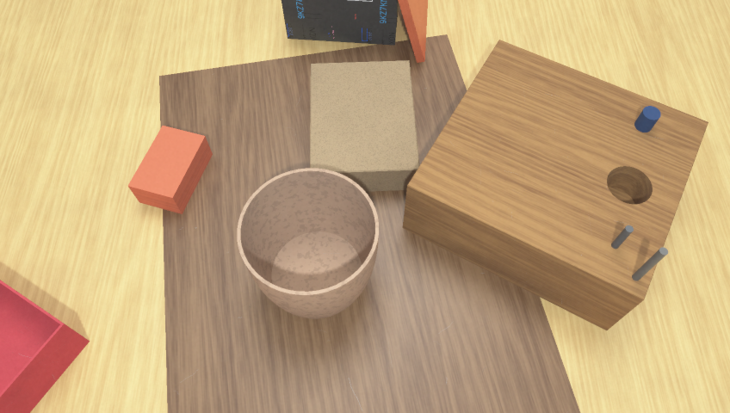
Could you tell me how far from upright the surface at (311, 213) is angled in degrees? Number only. 11
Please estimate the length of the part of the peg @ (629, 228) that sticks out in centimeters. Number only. 2.4
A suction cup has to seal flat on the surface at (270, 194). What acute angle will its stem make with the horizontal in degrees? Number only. 1
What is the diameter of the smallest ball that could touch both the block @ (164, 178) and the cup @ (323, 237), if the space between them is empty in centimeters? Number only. 7.8
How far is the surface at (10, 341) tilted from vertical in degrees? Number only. 90
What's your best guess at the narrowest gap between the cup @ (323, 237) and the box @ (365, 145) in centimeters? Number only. 2.7
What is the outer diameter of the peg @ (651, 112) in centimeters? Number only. 1.2
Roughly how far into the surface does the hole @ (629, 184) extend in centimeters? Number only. 2.9
